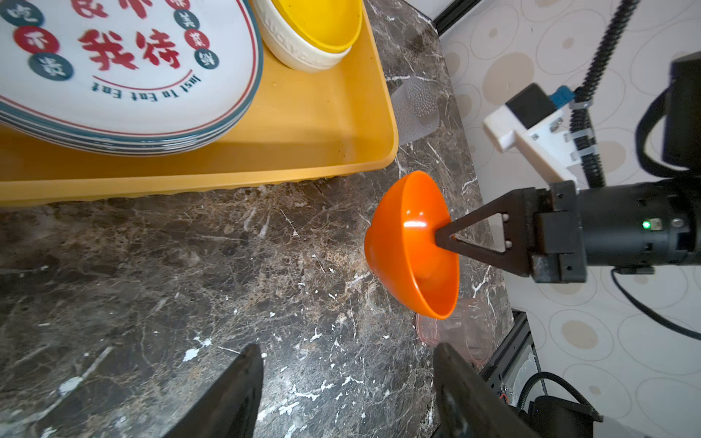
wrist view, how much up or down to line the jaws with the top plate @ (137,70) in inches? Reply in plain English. Estimate: 3.9 in up.
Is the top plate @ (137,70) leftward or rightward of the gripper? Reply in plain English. Going by the photo, left.
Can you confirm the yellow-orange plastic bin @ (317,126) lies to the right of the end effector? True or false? false
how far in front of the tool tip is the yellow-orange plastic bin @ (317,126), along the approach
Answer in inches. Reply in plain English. 10.4 in ahead.
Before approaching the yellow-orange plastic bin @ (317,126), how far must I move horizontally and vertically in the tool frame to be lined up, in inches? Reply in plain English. Move the gripper 1.3 in left and 1.8 in up.
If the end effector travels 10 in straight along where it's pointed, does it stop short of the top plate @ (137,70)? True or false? false
